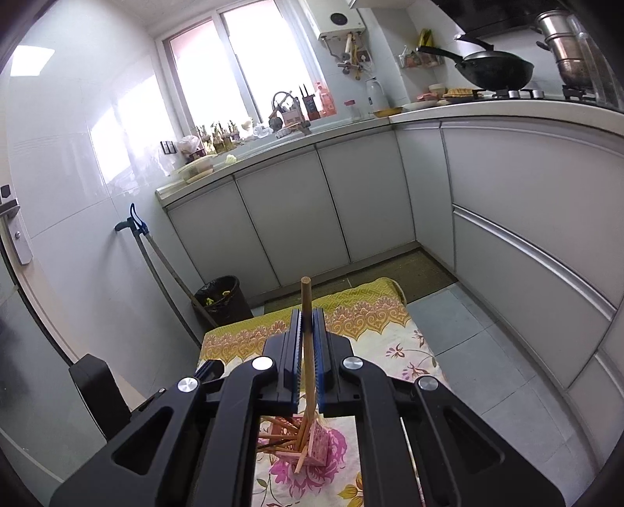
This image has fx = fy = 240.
Input: Which is nearest the camera out of the light wooden chopstick near <305, 308> and the surface at <287, 193>?
Output: light wooden chopstick near <305, 308>
Input: Could you work out the distance between the surface at <142, 92> and the light wooden chopstick near <305, 308> in cm? Roughly is fine.
Output: 171
Input: does the surface at <160, 204> sit closer to the lens than the surface at <308, 54> does
(yes/no)
Output: Yes.
Input: Is the camera more than 70 cm away from the surface at <304, 144>? (yes/no)
Output: Yes.
